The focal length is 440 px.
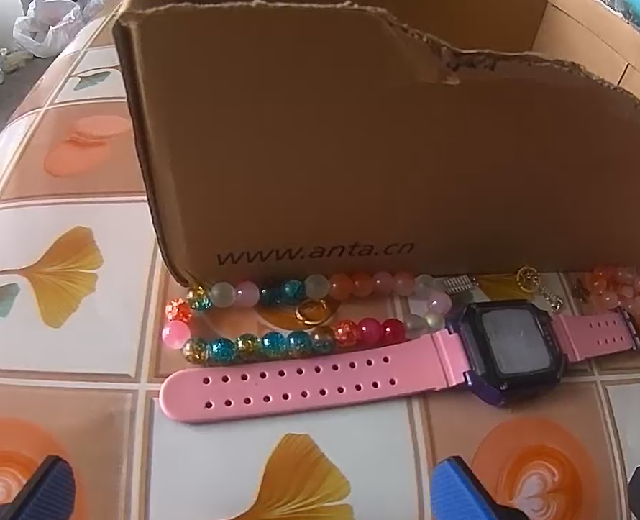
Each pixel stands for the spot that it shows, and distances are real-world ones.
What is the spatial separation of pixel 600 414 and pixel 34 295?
26.4cm

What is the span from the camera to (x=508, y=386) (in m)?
0.154

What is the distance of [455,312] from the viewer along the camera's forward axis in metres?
0.187

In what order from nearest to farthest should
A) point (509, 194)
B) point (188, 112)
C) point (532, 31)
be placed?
point (188, 112), point (509, 194), point (532, 31)

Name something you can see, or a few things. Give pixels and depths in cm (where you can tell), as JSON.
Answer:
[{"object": "open cardboard box", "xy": [392, 160], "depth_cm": 13.9}, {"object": "pink watch", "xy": [505, 347], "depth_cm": 16.4}, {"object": "multicoloured bead bracelet", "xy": [291, 313]}, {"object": "worktop", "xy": [18, 303], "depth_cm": 16.0}]

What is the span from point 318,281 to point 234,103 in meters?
0.085

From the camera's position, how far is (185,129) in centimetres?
11.3

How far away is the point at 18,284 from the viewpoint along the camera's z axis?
0.166 metres

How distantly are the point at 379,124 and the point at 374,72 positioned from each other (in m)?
0.020

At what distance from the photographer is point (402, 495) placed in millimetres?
138

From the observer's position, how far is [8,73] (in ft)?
3.899

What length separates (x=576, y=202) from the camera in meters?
0.180

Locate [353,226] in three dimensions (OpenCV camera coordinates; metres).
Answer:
(0.012, -0.012, 0.160)

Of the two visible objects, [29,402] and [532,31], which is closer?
[29,402]

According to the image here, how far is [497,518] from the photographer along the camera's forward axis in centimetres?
7.8

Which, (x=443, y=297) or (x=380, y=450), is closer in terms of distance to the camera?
(x=380, y=450)

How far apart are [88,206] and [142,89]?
0.121 metres

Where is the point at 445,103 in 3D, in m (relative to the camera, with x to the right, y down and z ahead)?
(0.038, -0.047, 0.123)
